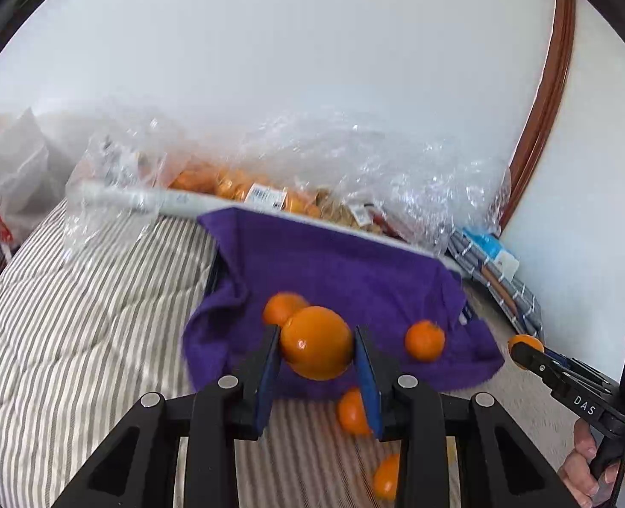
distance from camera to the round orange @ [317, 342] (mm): 100
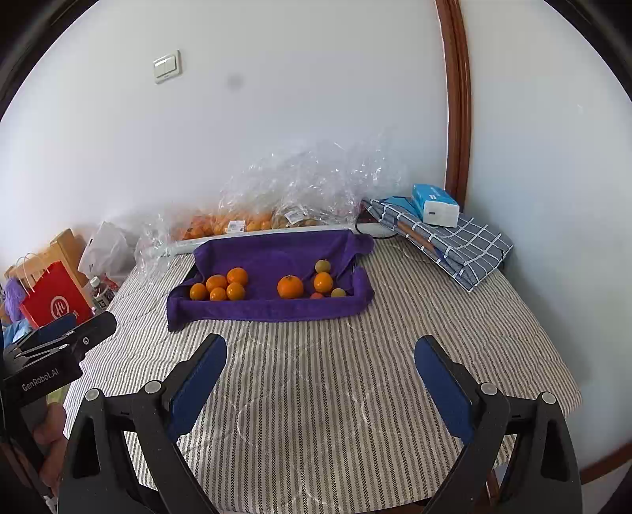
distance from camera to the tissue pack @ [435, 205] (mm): 478
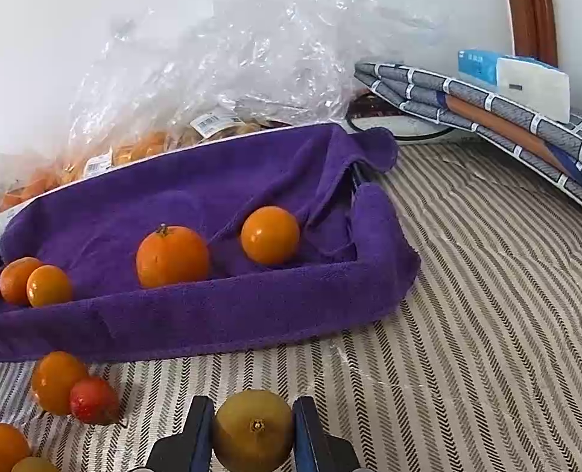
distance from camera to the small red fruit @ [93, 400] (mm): 138
